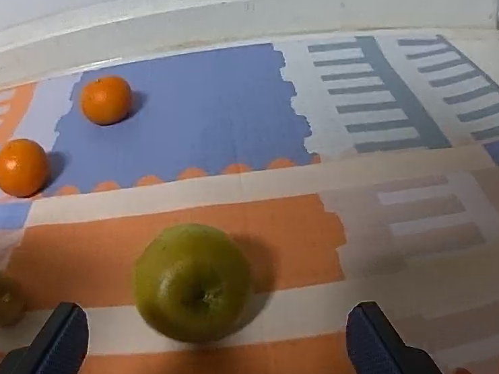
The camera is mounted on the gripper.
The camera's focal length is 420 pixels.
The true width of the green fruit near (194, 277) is 0.046 meters.
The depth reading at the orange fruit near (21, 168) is 0.249 meters.
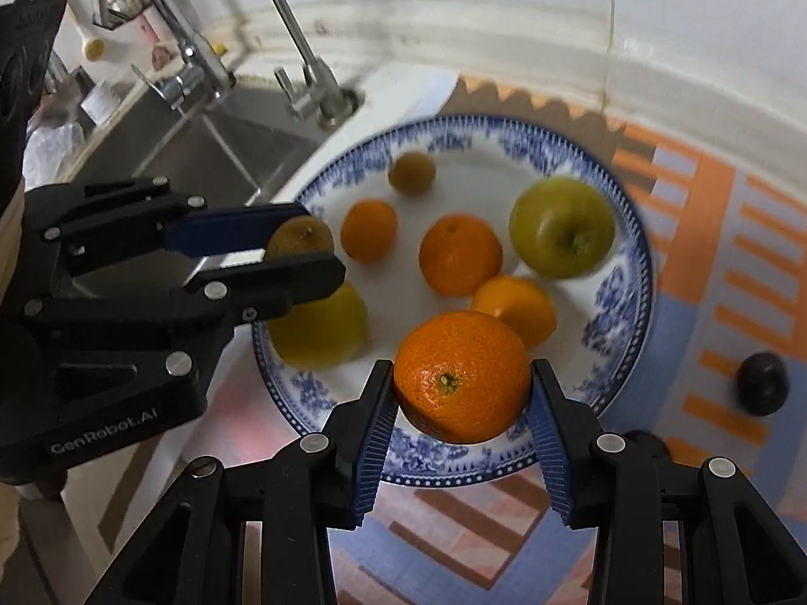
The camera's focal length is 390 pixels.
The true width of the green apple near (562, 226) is 0.047 meters.
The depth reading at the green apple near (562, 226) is 0.160 meters.
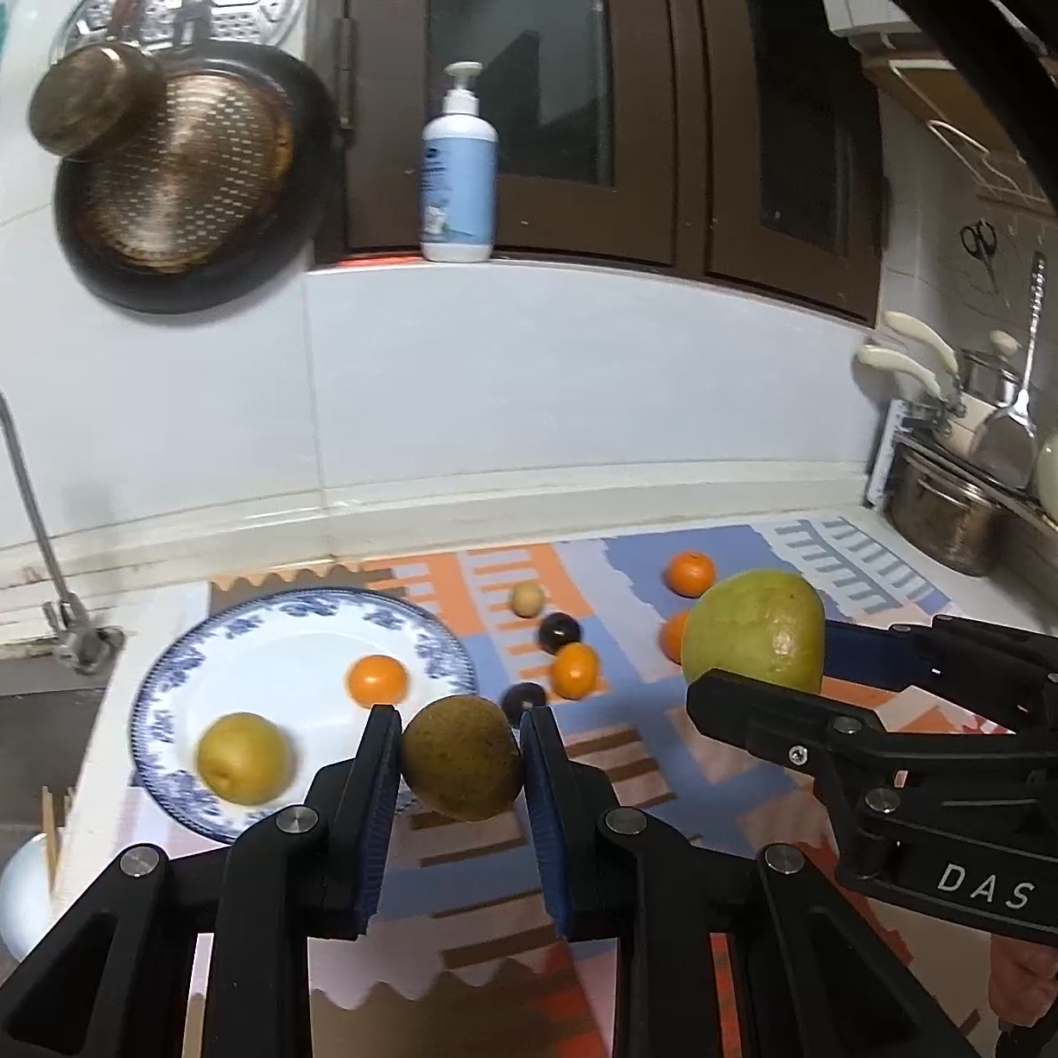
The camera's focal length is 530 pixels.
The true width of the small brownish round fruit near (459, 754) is 0.025 meters.
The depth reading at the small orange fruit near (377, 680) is 0.299 meters.
